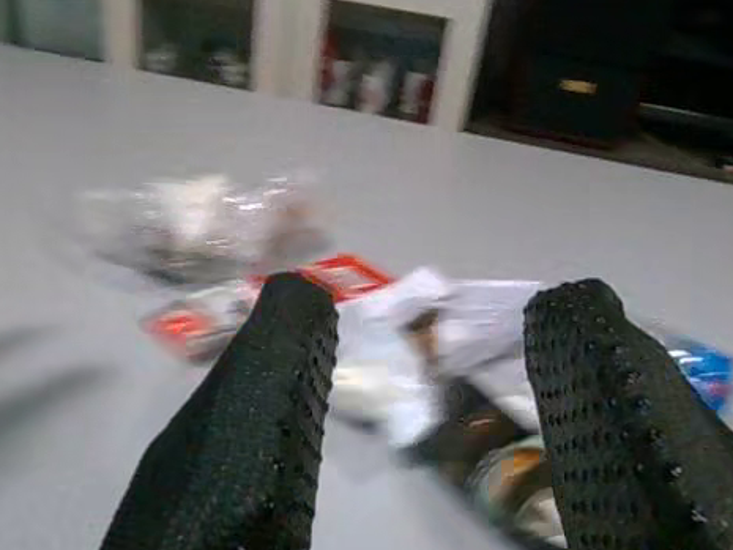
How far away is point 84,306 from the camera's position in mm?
342

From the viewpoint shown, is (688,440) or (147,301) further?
(147,301)

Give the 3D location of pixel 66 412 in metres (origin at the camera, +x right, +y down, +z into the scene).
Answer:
(-0.126, 0.057, 0.273)

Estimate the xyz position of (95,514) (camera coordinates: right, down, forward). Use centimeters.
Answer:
(-9.6, 8.5, 23.2)

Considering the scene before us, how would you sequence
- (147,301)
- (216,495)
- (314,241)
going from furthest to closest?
1. (314,241)
2. (147,301)
3. (216,495)

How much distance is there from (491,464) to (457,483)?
1.6 cm

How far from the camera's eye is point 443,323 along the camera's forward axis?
301 millimetres

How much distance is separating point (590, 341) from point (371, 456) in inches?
8.17

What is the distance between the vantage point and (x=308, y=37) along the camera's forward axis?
1.158 metres

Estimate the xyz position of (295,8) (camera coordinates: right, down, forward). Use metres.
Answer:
(-0.129, -0.482, 1.138)

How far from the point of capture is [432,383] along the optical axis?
27.3cm

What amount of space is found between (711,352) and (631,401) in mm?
272

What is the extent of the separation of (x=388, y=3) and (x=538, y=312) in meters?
1.125

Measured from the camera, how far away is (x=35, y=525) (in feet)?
0.738

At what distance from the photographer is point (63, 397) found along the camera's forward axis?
280 millimetres

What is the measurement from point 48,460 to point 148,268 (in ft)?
0.510

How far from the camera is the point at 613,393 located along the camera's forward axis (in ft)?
0.237

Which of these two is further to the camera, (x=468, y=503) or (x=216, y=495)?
(x=468, y=503)

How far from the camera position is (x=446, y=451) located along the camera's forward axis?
0.815 ft

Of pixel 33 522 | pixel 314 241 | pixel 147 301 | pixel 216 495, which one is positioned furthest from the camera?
pixel 314 241

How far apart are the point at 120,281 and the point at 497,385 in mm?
224

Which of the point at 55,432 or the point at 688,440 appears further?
the point at 55,432

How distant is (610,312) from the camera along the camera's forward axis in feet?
0.277
